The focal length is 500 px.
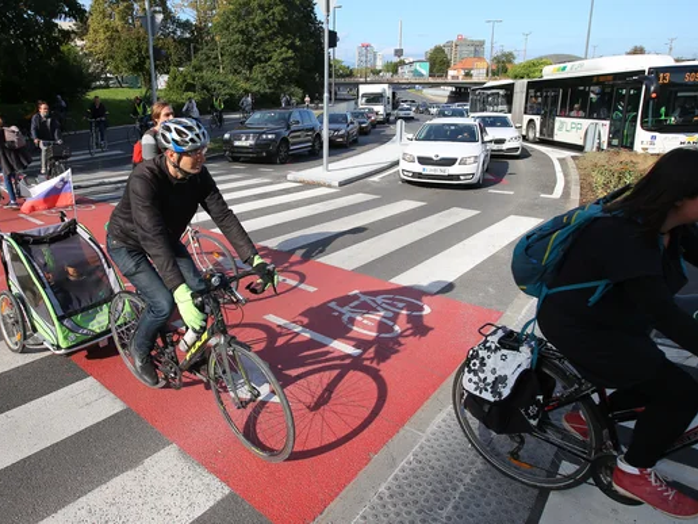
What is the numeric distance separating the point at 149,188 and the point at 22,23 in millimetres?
20058

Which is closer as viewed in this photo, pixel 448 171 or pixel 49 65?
pixel 448 171

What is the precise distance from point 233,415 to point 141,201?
1.55m

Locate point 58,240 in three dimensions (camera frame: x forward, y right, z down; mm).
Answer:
(4288, -2553, -190)

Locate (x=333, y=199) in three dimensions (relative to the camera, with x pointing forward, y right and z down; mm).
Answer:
(11200, -354, -1389)

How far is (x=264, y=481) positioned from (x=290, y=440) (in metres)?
0.29

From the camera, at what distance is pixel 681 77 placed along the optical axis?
1585 centimetres

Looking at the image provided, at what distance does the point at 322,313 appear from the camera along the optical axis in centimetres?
523

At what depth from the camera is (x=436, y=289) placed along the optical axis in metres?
6.03

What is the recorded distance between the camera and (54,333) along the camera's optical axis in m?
3.89

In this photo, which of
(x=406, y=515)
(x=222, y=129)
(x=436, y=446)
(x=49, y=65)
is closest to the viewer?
(x=406, y=515)

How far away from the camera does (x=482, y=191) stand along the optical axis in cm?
1240

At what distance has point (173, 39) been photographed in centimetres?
5964

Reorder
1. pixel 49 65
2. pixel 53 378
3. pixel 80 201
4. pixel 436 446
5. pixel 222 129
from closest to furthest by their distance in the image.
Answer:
pixel 436 446, pixel 53 378, pixel 80 201, pixel 49 65, pixel 222 129

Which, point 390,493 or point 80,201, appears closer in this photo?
point 390,493

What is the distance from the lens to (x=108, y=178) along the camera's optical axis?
13.4m

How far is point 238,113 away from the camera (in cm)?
4866

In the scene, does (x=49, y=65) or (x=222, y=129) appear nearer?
(x=49, y=65)

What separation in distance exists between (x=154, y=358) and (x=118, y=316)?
1.94ft

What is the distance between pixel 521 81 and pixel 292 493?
27192 millimetres

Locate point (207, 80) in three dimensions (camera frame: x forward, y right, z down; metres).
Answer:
(49.00, -14.01, -17.94)

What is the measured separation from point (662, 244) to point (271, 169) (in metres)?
14.0

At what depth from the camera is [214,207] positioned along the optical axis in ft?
11.6
